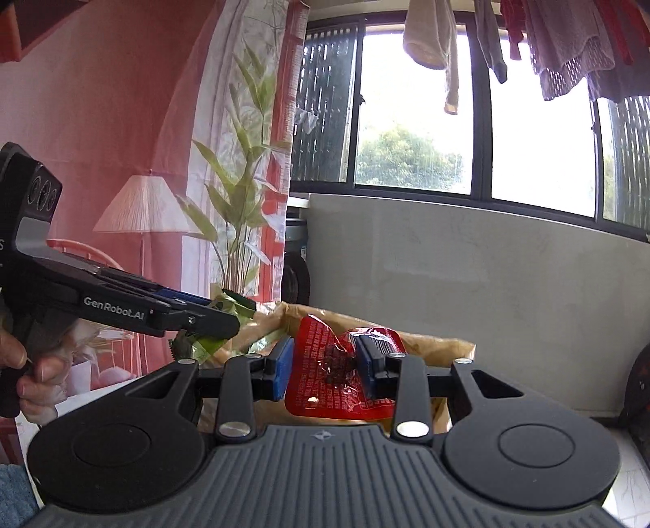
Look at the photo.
Question: Can you tell how far the surface at x=330, y=20 is from the camera? Give it in m. Roughly is fine. Tell me briefly.
Answer: About 1.59 meters from the camera.

Question: Can you tell how far the surface at x=172, y=169 is from the camera? Give it in m. Roughly is fine. Tell me briefly.
Answer: About 0.58 meters from the camera.

Question: Can you tell how far the surface at x=445, y=33 is from the camera? Give it in m. Roughly is fine. Tell me briefly.
Answer: About 0.72 meters from the camera.

Question: Can you tell how far the surface at x=172, y=282 is from the camera? Give it in m. Roughly is fine. Tell me briefly.
Answer: About 0.63 meters from the camera.

Question: Can you tell how far the surface at x=385, y=15 is from the camera? Give it in m. Roughly is fine. Tell me briefly.
Answer: About 1.42 meters from the camera.

Question: Can you tell how far the surface at x=549, y=239 is from the camera? Give it in m. Roughly is fine. Tell me briefly.
Answer: About 1.16 meters from the camera.

